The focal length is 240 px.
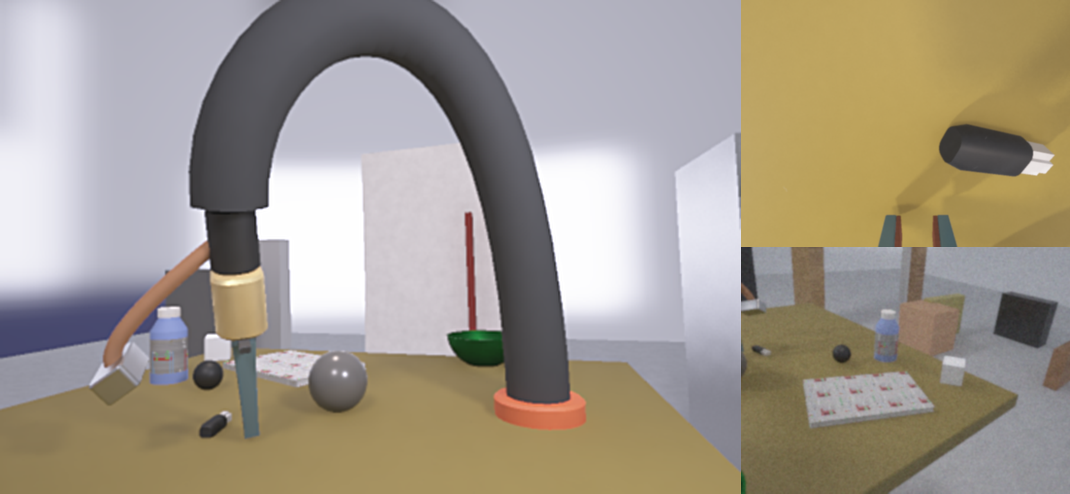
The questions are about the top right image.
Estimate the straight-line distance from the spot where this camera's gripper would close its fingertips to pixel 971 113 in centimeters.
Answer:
5.4

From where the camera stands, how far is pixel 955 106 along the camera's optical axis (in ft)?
0.277

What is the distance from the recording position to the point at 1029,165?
0.095 m

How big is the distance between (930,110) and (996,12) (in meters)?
0.035

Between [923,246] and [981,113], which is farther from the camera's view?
[923,246]

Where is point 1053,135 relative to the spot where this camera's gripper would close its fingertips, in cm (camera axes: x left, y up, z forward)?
(-6.1, 3.9, 0.3)

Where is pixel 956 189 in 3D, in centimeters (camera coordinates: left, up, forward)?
(-2.4, -3.0, 11.3)

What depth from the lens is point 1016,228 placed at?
0.154 m

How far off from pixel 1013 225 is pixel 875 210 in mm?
94

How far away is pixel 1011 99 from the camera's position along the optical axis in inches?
3.53

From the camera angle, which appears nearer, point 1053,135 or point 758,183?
point 758,183

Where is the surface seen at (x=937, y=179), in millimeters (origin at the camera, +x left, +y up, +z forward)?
(-14, -24, 105)

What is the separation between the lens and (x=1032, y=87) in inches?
3.50

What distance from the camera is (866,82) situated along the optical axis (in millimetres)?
71

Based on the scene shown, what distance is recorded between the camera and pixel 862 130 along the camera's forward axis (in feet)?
0.262

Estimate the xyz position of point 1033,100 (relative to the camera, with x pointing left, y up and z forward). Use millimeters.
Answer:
(-49, 9, 93)

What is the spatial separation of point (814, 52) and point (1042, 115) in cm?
8.8

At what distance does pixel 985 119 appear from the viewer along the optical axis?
9.2 centimetres

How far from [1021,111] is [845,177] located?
71 mm

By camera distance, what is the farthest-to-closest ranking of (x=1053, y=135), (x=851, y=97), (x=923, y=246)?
(x=923, y=246), (x=1053, y=135), (x=851, y=97)

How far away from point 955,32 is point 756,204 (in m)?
0.088

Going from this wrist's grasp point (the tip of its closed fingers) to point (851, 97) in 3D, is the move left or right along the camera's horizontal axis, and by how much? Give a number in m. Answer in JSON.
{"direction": "left", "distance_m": 0.021}

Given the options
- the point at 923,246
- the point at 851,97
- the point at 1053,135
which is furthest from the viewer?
the point at 923,246

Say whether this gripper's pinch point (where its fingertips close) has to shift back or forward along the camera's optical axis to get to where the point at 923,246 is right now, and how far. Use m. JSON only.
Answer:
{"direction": "forward", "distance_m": 0.031}

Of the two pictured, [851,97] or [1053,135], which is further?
[1053,135]

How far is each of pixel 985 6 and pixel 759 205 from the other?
0.098 metres

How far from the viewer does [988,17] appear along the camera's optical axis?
0.226 feet
